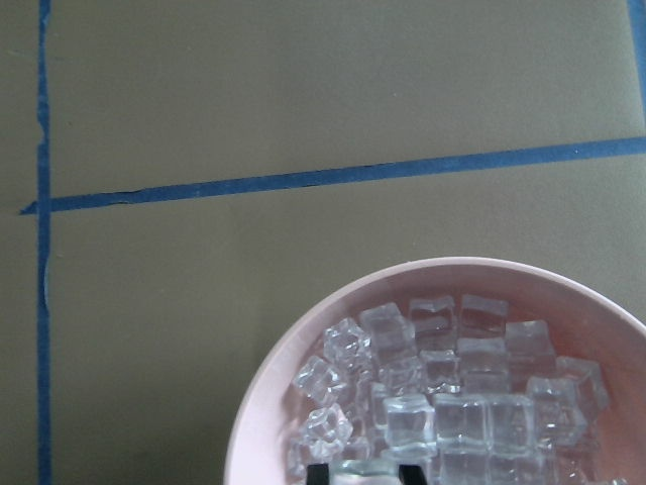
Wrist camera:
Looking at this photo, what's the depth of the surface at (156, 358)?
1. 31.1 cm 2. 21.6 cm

1

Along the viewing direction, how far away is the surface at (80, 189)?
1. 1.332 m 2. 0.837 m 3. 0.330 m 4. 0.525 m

3

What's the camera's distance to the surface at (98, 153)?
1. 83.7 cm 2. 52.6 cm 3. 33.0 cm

3

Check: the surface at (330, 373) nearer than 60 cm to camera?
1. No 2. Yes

2

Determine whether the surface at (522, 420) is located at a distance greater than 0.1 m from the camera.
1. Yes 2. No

1

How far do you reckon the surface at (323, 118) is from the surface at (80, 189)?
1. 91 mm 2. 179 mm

2

